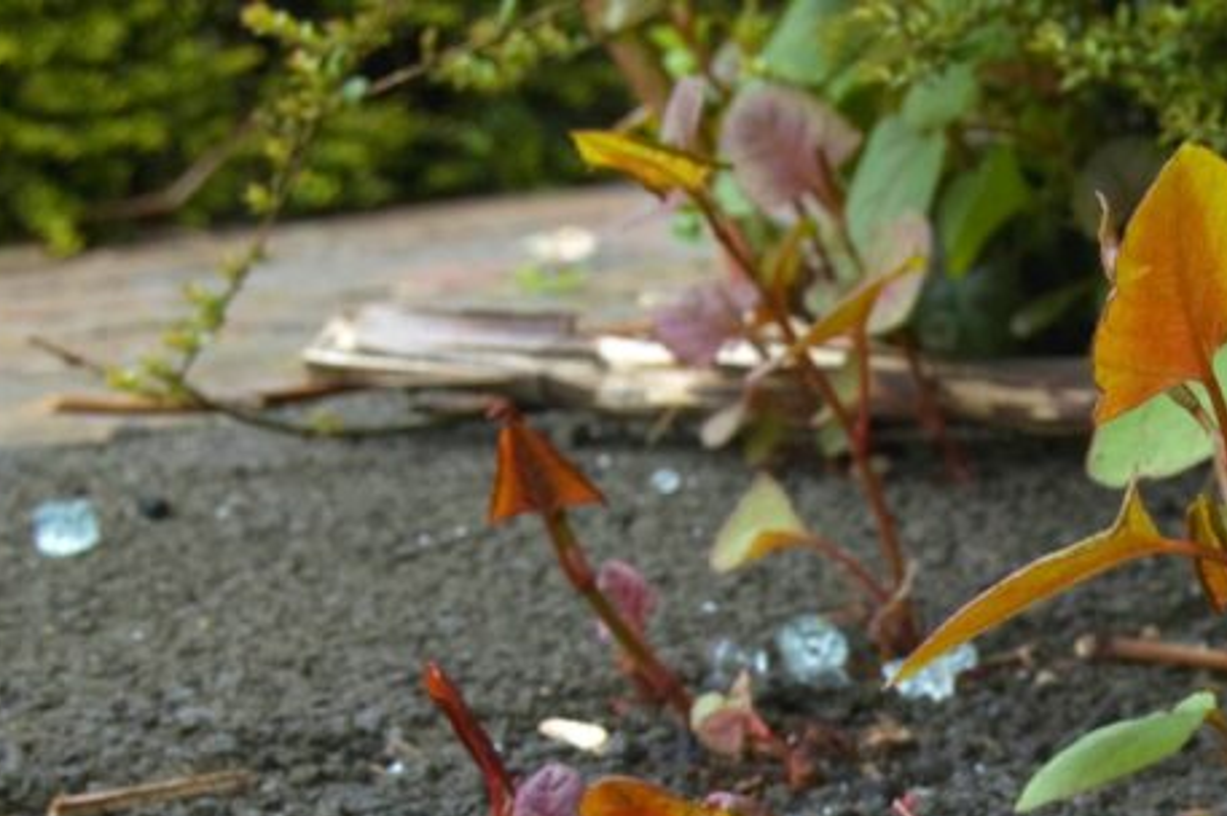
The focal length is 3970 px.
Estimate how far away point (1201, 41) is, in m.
1.03
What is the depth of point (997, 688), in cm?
95.5
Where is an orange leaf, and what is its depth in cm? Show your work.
Position in the image: (1048, 581)
Edges: (898, 664), (1155, 519)
Span in pixels = √((1155 - 898)² + (664 - 519)²) = 295 px
Actual span ≈ 5.0 cm
Distance = focal length × actual span / span in pixels = 3970 × 5.0 / 295 = 67.3 cm
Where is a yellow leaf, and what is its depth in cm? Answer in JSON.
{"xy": [1180, 283], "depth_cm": 66.6}
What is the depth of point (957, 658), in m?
0.96
